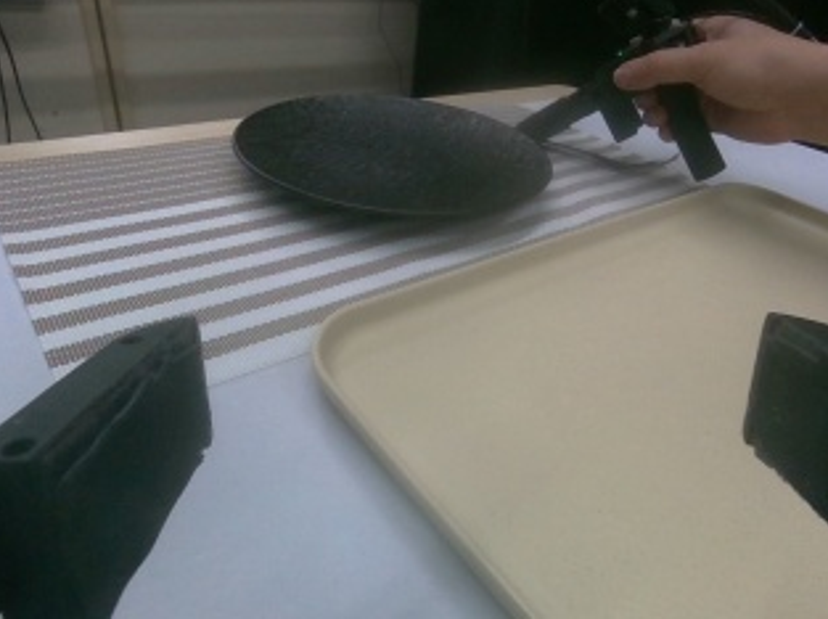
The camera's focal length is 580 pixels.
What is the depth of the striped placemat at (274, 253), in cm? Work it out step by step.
True size ≈ 33.5 cm
Edges: (18, 283), (610, 215)
Apparent size = √((610 - 18)² + (283 - 215)²) = 596 px
Distance = focal length · true size / apparent size = 580 · 33.5 / 596 = 32.6 cm
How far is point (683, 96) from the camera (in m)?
0.400
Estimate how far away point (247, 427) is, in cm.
20.2
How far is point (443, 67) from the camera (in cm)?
163.0
